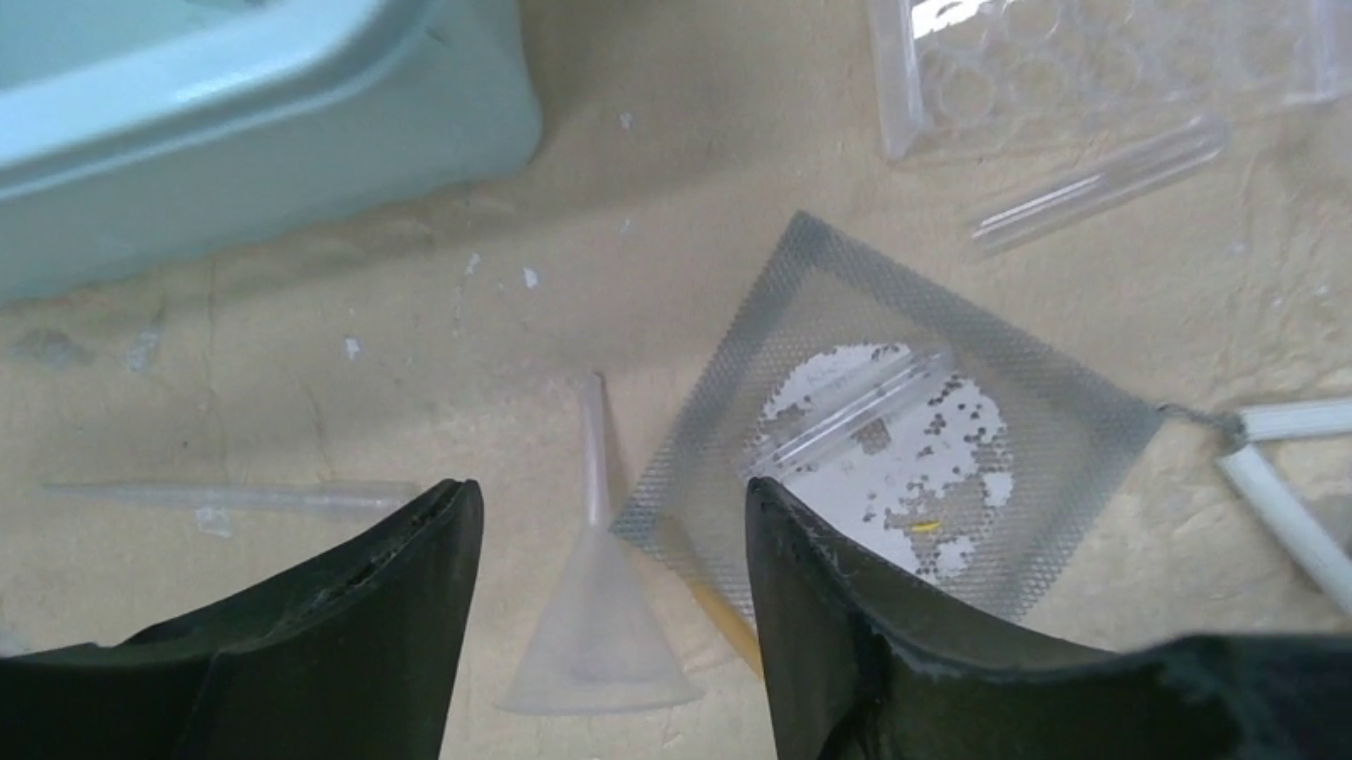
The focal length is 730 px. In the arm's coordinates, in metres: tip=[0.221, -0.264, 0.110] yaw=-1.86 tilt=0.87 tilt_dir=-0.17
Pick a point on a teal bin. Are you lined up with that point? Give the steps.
Teal bin: at (157, 125)
Spot straight below the gripper: (664, 449)
Error right in the picture ≈ -0.064 m
Error up in the picture ≈ 0.062 m
Picture right, in the arm's axes = (cos(yaw), sin(yaw)) = (cos(-1.86), sin(-1.86)) = (-0.285, -0.958)
Picture up, in the arm's axes = (-sin(yaw), cos(yaw)) = (0.958, -0.285)
Move = error right × picture right + error up × picture up = -0.064 × (-0.285, -0.958) + 0.062 × (0.958, -0.285) = (0.078, 0.044) m
New position = tip + move = (0.221, -0.264) + (0.078, 0.044) = (0.299, -0.220) m
Distance to move = √(0.078² + 0.044²) = 0.090 m
Lined up (within 0.02 m)? 0.090 ≥ 0.02, so no
